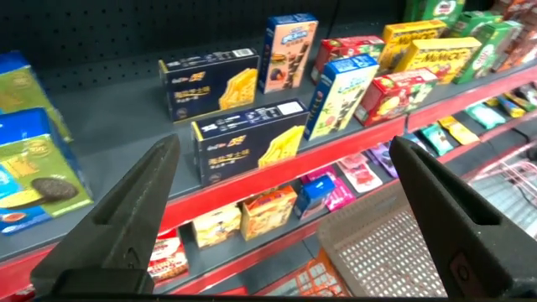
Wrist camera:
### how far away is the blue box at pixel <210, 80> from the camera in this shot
It's 47.8 cm away.

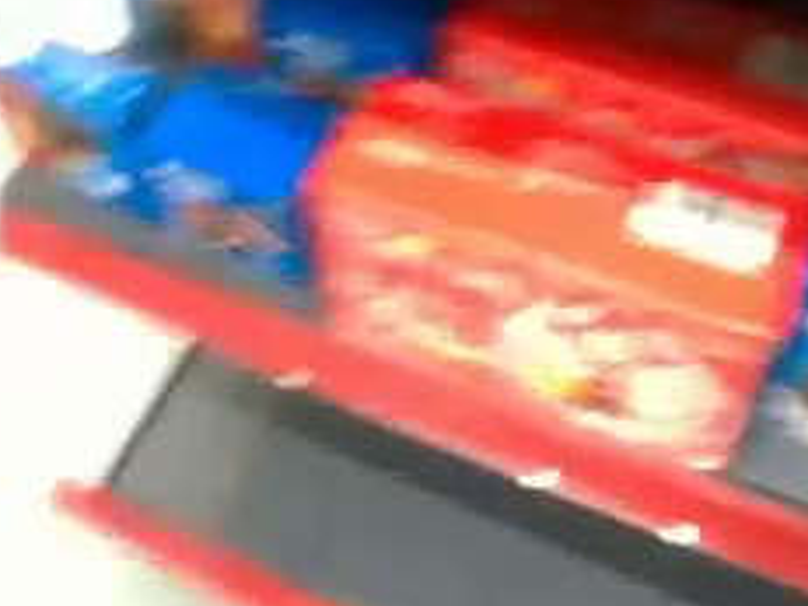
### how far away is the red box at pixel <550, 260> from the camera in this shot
It's 54.5 cm away.

